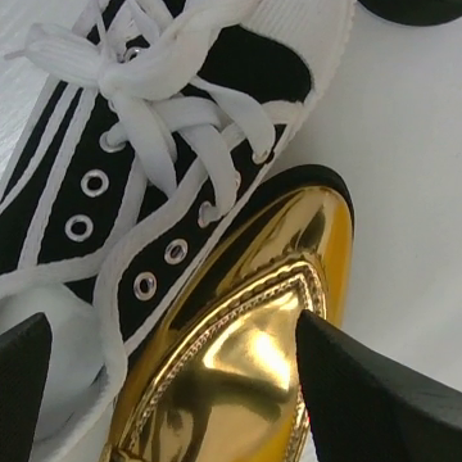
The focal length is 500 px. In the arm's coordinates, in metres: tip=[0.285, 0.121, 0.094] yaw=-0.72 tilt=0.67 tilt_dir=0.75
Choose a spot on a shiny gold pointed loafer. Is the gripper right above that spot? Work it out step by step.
Shiny gold pointed loafer: at (211, 425)
Spot straight below the gripper: (166, 313)
Gap right in the picture ≈ 0.018 m
Gap up in the picture ≈ -0.054 m
Picture right, in the arm's axes = (cos(yaw), sin(yaw)) = (cos(-0.72), sin(-0.72)) = (0.752, -0.659)
Picture up, in the arm's axes = (-sin(yaw), cos(yaw)) = (0.659, 0.752)
Move = gap right · picture right + gap up · picture up = 0.018 · (0.752, -0.659) + (-0.054) · (0.659, 0.752) = (-0.022, -0.052) m
Goal = tip + move = (0.285, 0.121) + (-0.022, -0.052) = (0.263, 0.069) m
Length of the move = √((-0.022)² + (-0.052)²) = 0.056 m
Lined up (within 0.02 m)? 0.056 ≥ 0.02, so no
